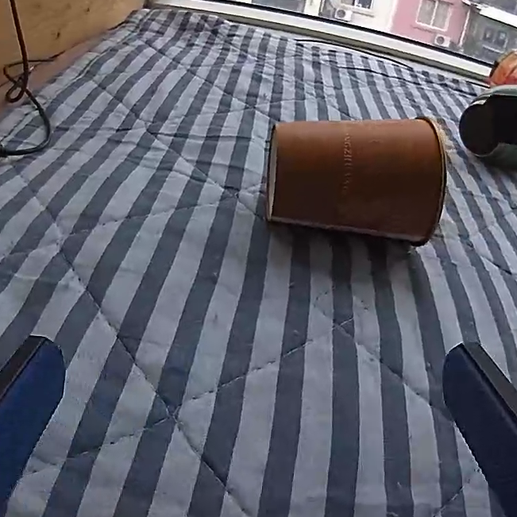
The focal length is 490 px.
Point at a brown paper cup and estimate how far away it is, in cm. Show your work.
Position in the image: (341, 176)
Opposite edges: (267, 181), (445, 181)
Size in pixels = 445 − 267 = 178 px
True size ≈ 9.0 cm
Distance = focal length × true size ÷ size in pixels = 490 × 9.0 ÷ 178 = 24.8 cm
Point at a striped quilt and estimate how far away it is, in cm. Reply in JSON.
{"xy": [253, 484], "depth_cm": 14.4}
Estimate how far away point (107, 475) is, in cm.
13.6
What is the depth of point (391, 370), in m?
0.194
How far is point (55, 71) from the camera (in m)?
0.423
